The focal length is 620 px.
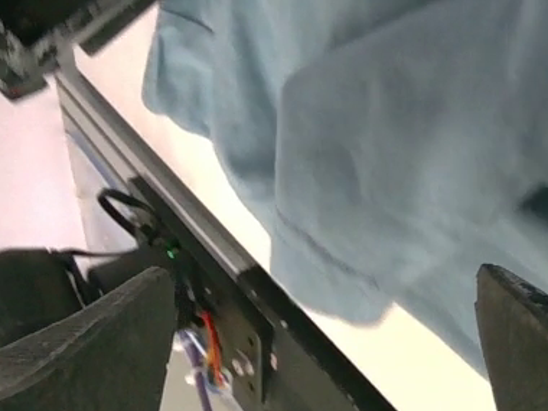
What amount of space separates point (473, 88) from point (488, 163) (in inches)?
0.74

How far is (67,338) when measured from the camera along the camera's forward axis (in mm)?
101

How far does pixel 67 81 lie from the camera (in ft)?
2.014

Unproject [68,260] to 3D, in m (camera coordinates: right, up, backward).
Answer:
(-0.130, -0.035, -0.409)

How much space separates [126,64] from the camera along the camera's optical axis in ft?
1.468

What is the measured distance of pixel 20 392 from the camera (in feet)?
0.256

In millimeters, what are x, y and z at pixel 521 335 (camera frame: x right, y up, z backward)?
(46, -24, -112)

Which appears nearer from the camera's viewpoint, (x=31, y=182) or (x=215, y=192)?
(x=215, y=192)

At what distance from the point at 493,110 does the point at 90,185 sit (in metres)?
0.556

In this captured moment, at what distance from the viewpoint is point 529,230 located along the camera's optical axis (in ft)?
0.498

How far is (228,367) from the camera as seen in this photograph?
42.9cm

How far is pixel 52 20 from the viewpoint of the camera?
15.6 centimetres

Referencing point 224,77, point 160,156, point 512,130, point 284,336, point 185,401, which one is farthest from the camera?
point 185,401

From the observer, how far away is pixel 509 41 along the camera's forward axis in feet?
0.467

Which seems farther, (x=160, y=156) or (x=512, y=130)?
(x=160, y=156)

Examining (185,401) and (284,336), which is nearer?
(284,336)

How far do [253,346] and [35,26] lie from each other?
25.9cm

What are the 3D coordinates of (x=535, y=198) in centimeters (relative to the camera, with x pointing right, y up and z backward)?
(6.5, 0.2, -15.0)

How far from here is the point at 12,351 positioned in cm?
9.8

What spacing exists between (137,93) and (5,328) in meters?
0.178

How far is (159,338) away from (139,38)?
0.311 meters

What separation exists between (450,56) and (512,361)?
76 mm

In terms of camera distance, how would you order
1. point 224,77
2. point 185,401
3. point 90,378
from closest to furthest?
point 90,378 → point 224,77 → point 185,401
